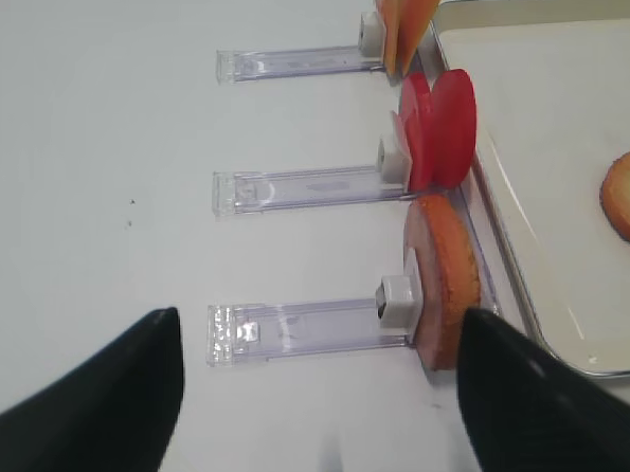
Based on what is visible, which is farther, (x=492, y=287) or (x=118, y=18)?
(x=118, y=18)

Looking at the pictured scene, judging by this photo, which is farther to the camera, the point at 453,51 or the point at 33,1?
the point at 33,1

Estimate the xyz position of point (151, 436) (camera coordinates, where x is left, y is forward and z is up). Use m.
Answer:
(0.032, 0.104, -0.039)

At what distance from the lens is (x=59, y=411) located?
77mm

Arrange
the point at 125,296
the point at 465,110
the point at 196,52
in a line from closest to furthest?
the point at 465,110 → the point at 125,296 → the point at 196,52

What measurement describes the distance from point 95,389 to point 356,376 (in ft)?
0.827

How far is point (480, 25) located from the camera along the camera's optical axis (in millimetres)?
485

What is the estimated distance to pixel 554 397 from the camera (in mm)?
81

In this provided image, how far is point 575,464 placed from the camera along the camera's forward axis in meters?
0.072

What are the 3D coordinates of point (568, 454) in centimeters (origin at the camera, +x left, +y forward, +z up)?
(-3.5, 7.4, -3.0)

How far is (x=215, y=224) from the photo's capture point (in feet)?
1.277

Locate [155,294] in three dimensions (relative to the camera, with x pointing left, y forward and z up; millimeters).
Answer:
(111, 364, -40)

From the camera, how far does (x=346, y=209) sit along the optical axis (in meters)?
0.388

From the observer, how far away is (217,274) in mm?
367

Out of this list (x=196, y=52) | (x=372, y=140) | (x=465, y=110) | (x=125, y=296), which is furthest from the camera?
(x=196, y=52)

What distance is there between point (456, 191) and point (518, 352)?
0.300 m

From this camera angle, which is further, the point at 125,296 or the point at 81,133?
the point at 81,133

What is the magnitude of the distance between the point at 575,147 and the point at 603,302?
0.130 m

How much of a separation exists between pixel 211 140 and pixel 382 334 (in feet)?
0.727

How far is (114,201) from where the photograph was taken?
409 millimetres

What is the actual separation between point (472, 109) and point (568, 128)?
139mm

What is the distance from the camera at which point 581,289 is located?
336 millimetres
